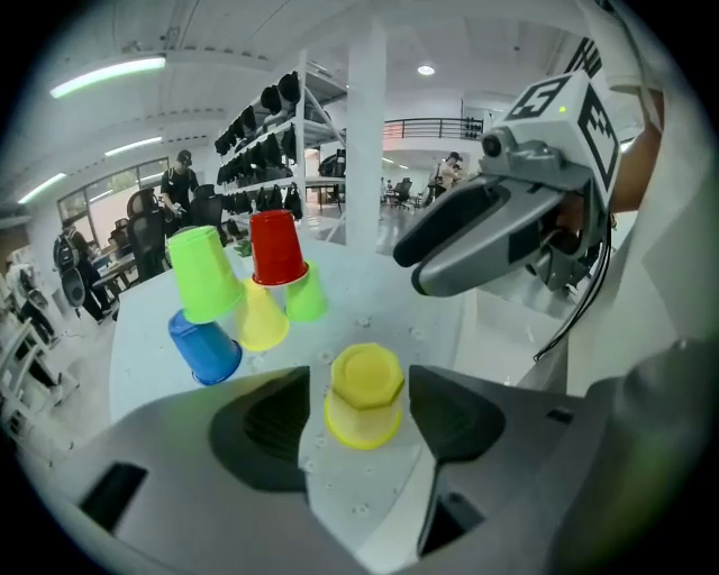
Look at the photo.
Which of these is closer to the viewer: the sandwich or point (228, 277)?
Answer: can't see any sandwich
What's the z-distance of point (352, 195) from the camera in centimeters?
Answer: 134.7cm
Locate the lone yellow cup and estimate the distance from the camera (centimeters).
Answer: (364, 386), 8.4cm
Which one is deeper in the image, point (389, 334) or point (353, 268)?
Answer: point (353, 268)
